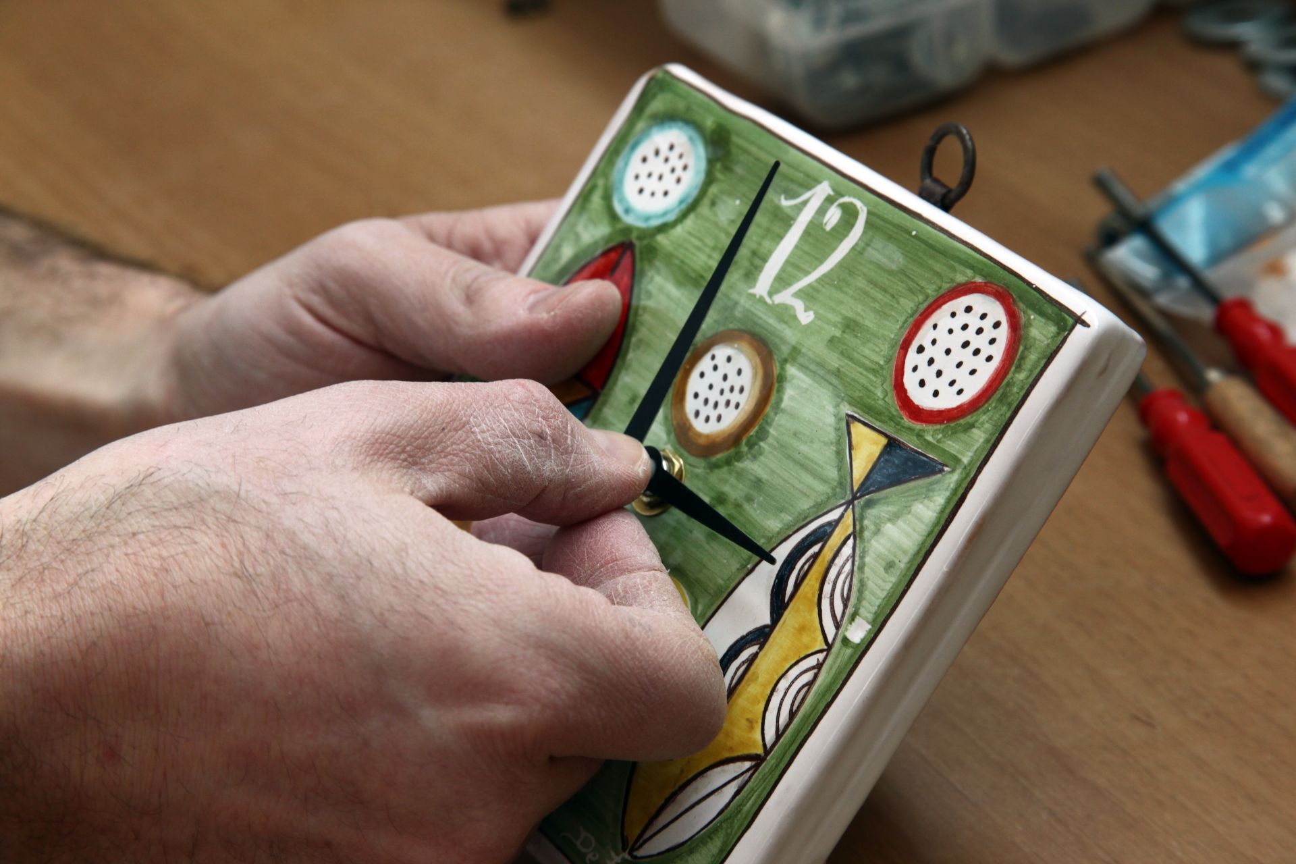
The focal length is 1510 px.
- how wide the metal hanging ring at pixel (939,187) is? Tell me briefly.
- It measures about 11 mm.
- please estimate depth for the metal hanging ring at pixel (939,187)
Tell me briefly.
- Estimated at 316 mm.
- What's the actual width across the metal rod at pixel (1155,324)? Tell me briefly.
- It measures about 6 mm.
